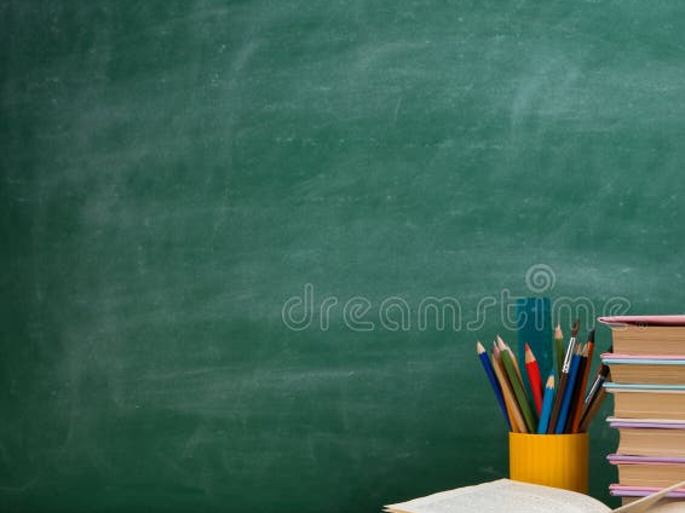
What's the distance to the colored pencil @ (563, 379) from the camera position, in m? 1.21 metres.
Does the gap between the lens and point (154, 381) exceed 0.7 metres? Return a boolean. True
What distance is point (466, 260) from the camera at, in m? 1.36 metres.
